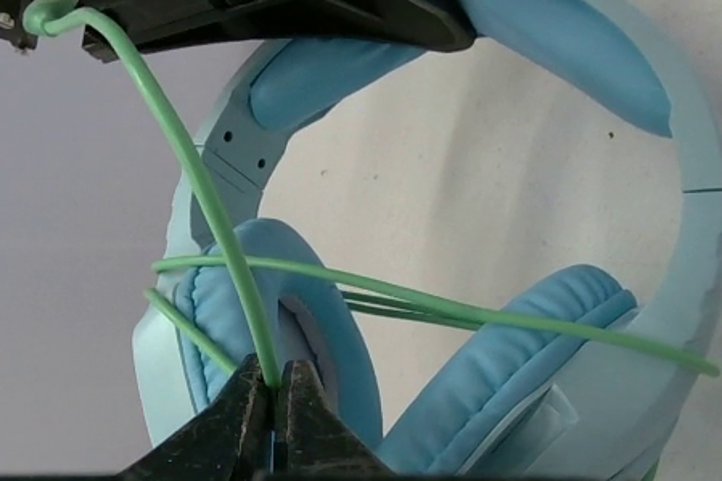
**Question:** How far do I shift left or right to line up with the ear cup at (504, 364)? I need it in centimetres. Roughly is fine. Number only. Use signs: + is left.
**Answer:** -6

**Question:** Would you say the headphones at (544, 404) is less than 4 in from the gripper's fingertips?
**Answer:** Yep.

